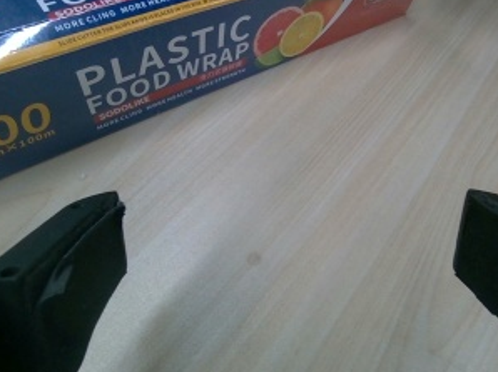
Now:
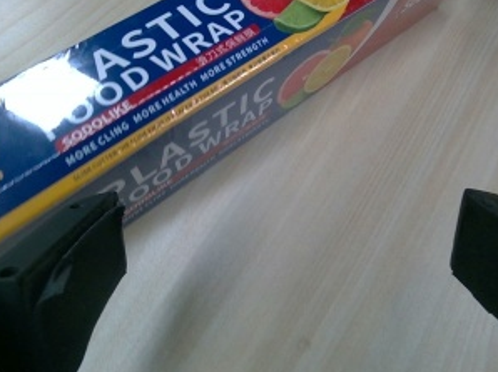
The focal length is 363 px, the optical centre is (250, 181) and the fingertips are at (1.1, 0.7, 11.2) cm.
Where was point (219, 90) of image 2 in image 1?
[199, 6]
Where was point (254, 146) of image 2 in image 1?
[229, 93]
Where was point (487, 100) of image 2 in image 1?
[444, 87]
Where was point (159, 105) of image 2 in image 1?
[145, 5]
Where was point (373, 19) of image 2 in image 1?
out of view
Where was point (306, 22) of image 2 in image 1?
out of view
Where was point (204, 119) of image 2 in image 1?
[184, 33]
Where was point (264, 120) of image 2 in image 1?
[241, 69]
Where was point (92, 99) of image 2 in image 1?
out of view
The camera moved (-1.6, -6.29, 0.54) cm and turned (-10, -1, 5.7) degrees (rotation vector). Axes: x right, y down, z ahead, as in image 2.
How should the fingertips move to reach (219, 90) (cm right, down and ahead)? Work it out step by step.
Match in image 1: (199, 6)
Lens distortion: small
Corrected for the turn = (199, 6) rotated by (10, 1, -5.7) degrees = (178, -73)
Shift in y = -73 - 90 = -163 px
Pixels from centre = -73 - 181 = -254 px
Depth = (focal length · move down - pixels from centre · move ahead) / shift = (363 · (-6.29) - (-254) · 0.54) / (-163) = (-2283.27 - (-137.16)) / (-163) = -2146.11 / (-163) = 13.2 cm
Right of the camera = (x - centre x) · depth / focal length = (219 - 250) · 13.2 / 363 = -1.1 cm
Down from the camera = (y - centre y) · depth / focal length = (90 - 181) · 13.2 / 363 = -3.3 cm
From the fingertips = (right, down, depth) - fingertips = (-1.1, -3.3, 13.2) - (1.1, 0.7, 11.2) = (-2.2, -4.0, 2.0) cm
Between the fingers? no
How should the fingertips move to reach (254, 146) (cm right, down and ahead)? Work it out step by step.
Match in image 1: (229, 93)
Lens distortion: small
Corrected for the turn = (229, 93) rotated by (10, 1, -5.7) degrees = (222, 25)
Shift in y = 25 - 146 = -121 px
Pixels from centre = 25 - 181 = -156 px
Depth = (focal length · move down - pixels from centre · move ahead) / shift = (363 · (-6.29) - (-156) · 0.54) / (-121) = (-2283.27 - (-84.24)) / (-121) = -2199.03 / (-121) = 18.2 cm
Right of the camera = (x - centre x) · depth / focal length = (254 - 250) · 18.2 / 363 = 0.2 cm
Down from the camera = (y - centre y) · depth / focal length = (146 - 181) · 18.2 / 363 = -1.8 cm
From the fingertips = (right, down, depth) - fingertips = (0.2, -1.8, 18.2) - (1.1, 0.7, 11.2) = (-0.9, -2.5, 7.0) cm
Between the fingers? no
